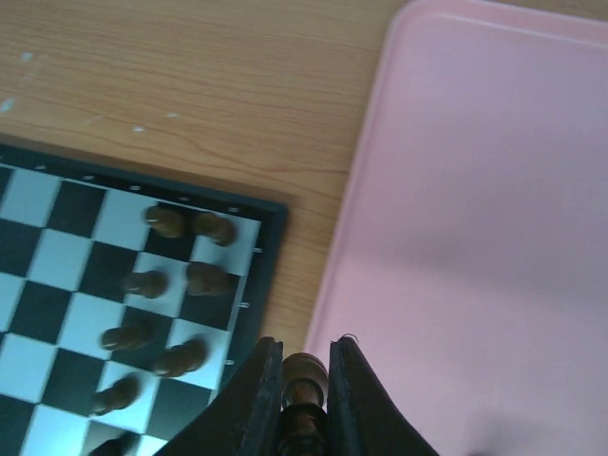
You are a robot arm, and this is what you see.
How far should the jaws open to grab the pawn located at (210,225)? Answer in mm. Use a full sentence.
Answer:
The pawn located at (210,225) is roughly 12 millimeters across.
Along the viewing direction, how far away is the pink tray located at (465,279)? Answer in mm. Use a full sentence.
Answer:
The range from the camera to the pink tray located at (465,279) is 217 millimeters.
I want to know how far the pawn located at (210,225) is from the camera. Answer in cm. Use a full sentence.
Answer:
Seen from the camera, the pawn located at (210,225) lies at a depth of 18.9 centimeters.
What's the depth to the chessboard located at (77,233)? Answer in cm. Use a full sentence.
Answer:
In camera coordinates, the chessboard located at (77,233) has a depth of 22.2 centimeters.
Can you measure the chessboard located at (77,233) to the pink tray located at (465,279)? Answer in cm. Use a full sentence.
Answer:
A straight line from the chessboard located at (77,233) to the pink tray located at (465,279) would be 23.3 centimeters long.
